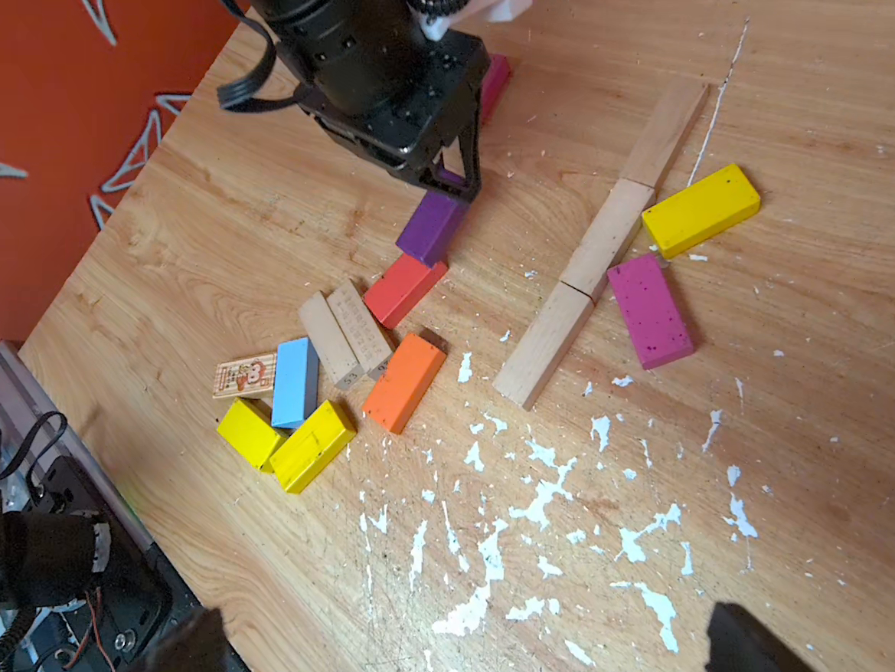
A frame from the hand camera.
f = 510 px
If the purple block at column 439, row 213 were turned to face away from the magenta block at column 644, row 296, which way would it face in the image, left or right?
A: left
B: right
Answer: A: left
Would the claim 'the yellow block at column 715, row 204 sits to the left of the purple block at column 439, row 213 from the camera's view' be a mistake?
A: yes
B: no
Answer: A: yes
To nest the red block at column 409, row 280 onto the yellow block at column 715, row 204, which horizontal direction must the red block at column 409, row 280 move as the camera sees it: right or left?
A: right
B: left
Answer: A: right
